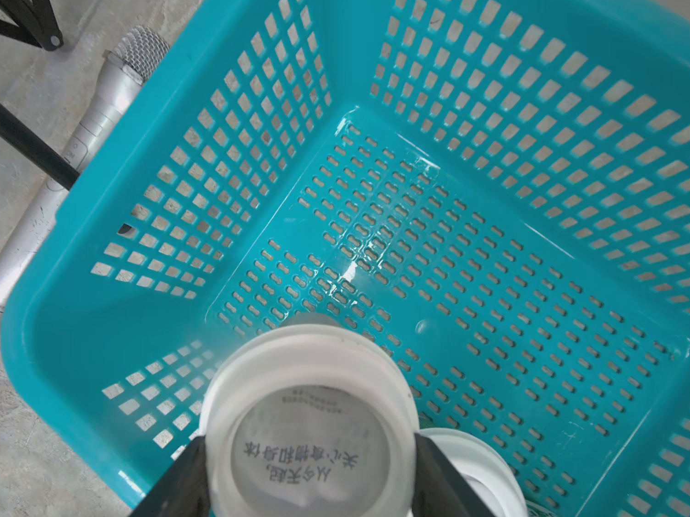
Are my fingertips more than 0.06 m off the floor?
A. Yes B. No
A
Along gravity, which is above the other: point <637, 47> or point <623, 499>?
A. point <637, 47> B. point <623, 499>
A
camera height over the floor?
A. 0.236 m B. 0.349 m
A
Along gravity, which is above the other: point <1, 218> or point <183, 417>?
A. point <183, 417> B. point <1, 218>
A
